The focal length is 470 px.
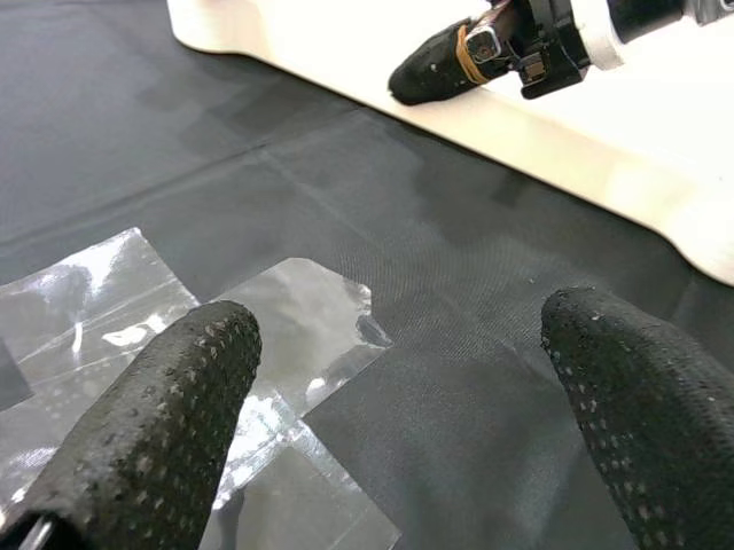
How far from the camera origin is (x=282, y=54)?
0.965ft

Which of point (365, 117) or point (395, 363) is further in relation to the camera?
point (365, 117)

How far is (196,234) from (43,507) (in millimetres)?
154

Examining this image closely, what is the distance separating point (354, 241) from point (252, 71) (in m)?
0.158

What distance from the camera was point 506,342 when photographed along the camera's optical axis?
188 mm

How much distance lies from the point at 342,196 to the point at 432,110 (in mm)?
80

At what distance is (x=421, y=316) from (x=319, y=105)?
0.159 meters

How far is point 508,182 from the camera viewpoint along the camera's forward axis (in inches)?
10.11

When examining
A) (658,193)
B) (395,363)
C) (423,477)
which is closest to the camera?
(423,477)

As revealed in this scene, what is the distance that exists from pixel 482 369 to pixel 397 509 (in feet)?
0.206

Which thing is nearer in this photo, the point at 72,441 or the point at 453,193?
the point at 72,441

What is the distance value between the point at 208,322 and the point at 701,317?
0.221 metres

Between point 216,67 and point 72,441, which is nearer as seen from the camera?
point 72,441

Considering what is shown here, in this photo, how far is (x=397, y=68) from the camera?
260mm

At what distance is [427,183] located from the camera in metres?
0.246

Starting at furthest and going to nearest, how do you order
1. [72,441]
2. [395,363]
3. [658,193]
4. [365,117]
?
[365,117], [658,193], [395,363], [72,441]

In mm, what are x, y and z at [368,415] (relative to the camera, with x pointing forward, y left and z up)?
(153, 1, -46)

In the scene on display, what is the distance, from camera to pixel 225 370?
0.264 ft

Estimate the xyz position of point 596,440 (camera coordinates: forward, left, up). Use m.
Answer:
(0.080, -0.039, -0.029)

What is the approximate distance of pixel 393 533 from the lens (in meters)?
0.129

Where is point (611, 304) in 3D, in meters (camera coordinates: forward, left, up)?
(0.084, -0.043, -0.005)

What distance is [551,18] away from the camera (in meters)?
0.185

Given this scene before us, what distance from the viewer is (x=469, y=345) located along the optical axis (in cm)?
18.3
